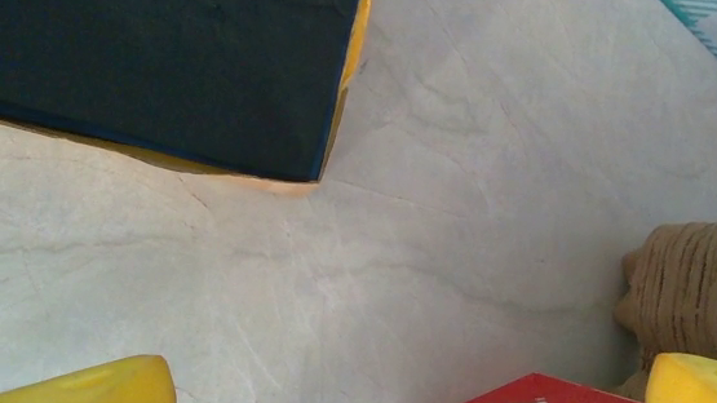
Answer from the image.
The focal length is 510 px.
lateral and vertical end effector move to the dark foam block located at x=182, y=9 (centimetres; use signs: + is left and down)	12.2, -4.1
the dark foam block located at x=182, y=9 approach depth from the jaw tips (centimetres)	22.2
